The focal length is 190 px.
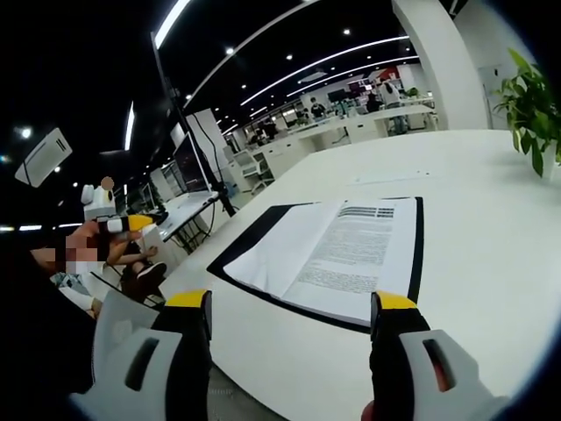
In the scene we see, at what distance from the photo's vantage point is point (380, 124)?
226.2 centimetres

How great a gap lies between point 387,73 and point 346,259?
7665mm

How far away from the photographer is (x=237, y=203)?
351.8 cm

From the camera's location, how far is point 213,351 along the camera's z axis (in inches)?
8.91

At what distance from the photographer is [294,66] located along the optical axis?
12.975ft

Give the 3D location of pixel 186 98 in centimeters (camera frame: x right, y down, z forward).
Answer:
(-226.4, -260.2, 311.4)

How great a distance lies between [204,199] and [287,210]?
12.14 inches

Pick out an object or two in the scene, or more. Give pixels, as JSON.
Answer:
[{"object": "potted plant", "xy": [535, 115]}]

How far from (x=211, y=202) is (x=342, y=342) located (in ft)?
1.898

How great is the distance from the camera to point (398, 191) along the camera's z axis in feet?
1.343

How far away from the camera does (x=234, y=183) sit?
4.174m

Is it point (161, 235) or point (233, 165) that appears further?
point (233, 165)

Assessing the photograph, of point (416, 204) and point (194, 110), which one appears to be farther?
point (194, 110)

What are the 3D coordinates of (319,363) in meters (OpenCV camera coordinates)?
(0.039, 0.180, 0.168)

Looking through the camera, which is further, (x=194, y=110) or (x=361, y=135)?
(x=194, y=110)

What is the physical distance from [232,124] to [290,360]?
6.069 meters

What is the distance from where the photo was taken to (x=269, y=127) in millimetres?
4785

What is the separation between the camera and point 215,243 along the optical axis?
1.959 ft
